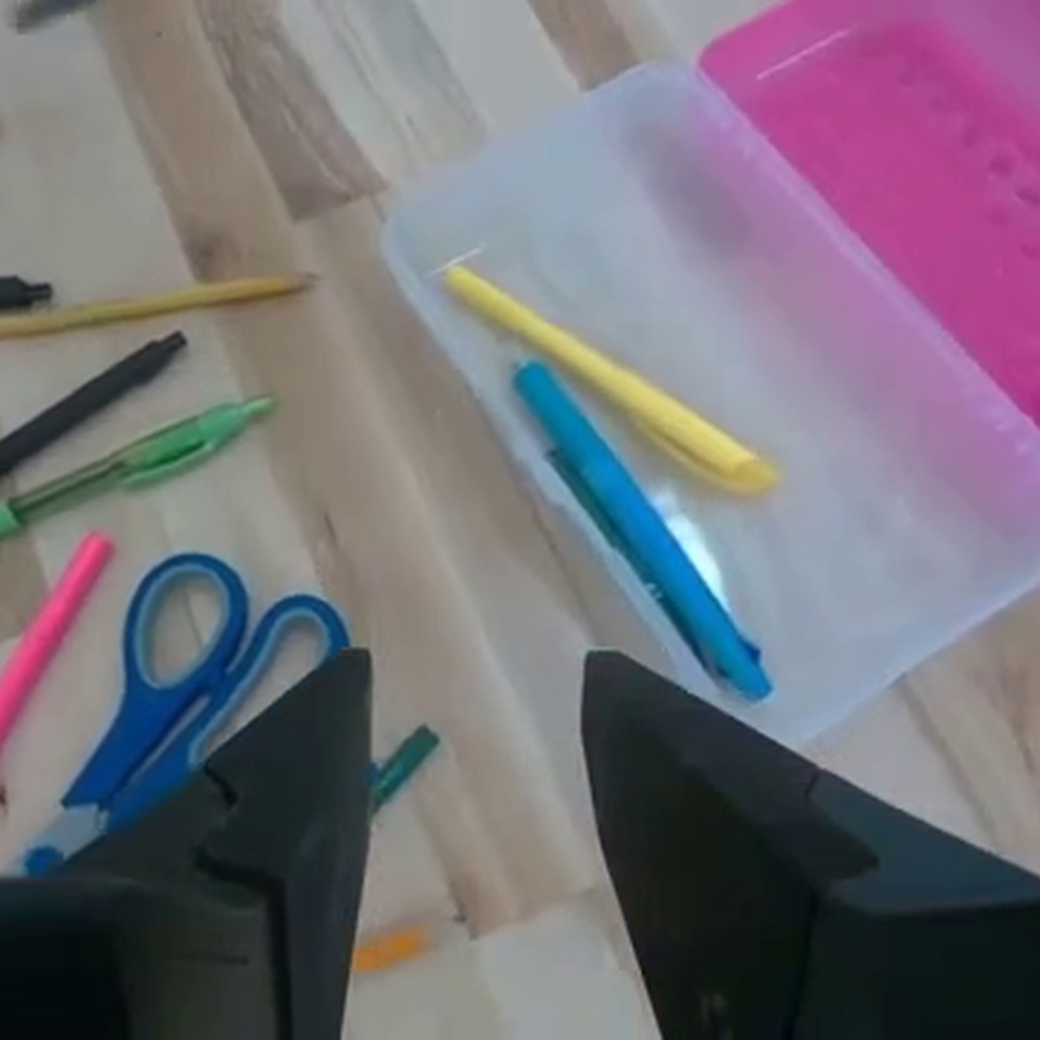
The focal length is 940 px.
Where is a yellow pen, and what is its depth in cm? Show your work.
Position in the image: (599, 374)
Endpoints: (444, 277), (767, 492)
Span in the image = √((767 - 444)² + (492 - 277)²) = 388 px
Real span ≈ 13.7 cm
Depth = focal length · real span / span in the image = 940 · 13.7 / 388 = 33.2 cm
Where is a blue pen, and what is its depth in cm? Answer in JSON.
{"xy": [639, 533], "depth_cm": 30.4}
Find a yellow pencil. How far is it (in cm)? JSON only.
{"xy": [67, 319], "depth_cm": 35.3}
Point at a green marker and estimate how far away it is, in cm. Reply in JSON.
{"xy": [88, 475], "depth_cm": 32.8}
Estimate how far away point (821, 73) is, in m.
0.369
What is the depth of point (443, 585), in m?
0.316
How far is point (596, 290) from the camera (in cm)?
34.6
